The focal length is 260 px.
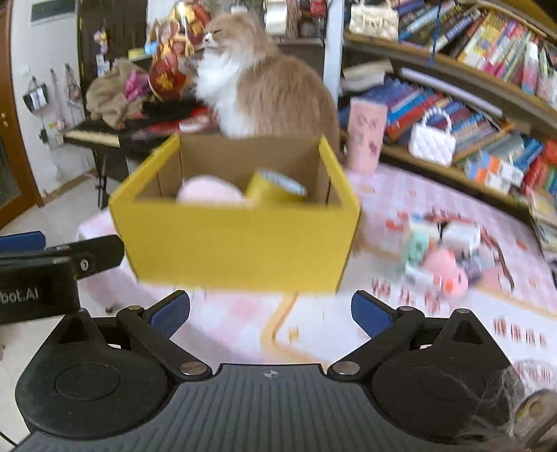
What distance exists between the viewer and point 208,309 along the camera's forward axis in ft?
0.88

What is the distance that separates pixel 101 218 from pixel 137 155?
323mm

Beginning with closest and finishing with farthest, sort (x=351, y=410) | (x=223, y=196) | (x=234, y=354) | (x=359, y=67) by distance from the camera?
(x=351, y=410) < (x=234, y=354) < (x=223, y=196) < (x=359, y=67)

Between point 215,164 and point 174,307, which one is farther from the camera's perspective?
point 215,164

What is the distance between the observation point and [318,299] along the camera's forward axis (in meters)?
0.28

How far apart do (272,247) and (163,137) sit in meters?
0.54

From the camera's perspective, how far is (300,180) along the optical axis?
0.43 m

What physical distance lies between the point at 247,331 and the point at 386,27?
69.3 centimetres

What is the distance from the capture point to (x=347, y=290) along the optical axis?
0.30m

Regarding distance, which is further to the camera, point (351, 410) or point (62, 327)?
point (62, 327)

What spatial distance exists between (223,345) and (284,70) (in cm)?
48.5

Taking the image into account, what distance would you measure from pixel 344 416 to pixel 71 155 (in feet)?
9.15

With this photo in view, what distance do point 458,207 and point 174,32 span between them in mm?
1005

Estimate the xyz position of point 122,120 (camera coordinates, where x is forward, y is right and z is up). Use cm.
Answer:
(82.9, -56.7, 42.9)

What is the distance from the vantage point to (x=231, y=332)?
24.9 cm

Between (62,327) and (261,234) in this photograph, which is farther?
(261,234)

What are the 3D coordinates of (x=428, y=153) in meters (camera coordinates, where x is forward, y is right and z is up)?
(0.563, 0.414, 0.202)

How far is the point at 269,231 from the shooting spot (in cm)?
23.2

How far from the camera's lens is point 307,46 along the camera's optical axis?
63.4 cm

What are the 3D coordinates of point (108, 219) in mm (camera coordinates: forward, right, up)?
(392, -279, 19)

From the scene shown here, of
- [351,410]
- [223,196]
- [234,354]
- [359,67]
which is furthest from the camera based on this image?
[359,67]

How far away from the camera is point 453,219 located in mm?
436

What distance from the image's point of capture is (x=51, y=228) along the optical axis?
1.54 meters
